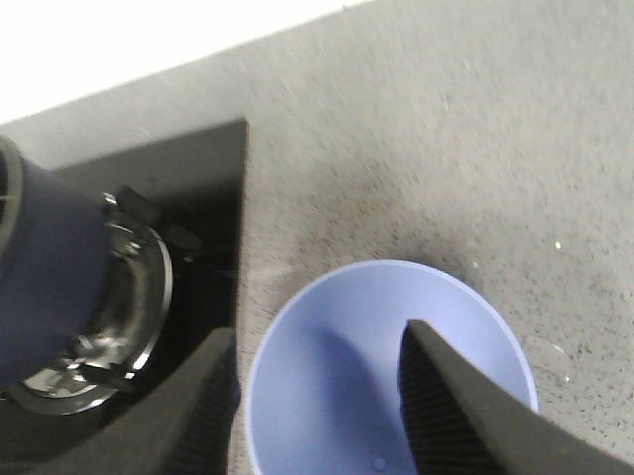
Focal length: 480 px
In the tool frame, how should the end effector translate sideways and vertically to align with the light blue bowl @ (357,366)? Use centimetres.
Right 2.5cm; down 12.4cm.
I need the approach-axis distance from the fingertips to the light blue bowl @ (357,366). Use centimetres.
Approximately 16.4cm.
